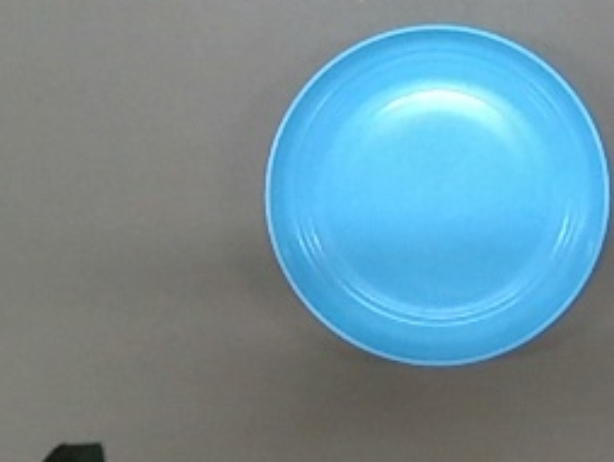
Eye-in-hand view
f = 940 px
| the blue plate located at (441, 170) span across | 196 mm |
| the blue plate located at (441, 170) camera distance | 555 mm |
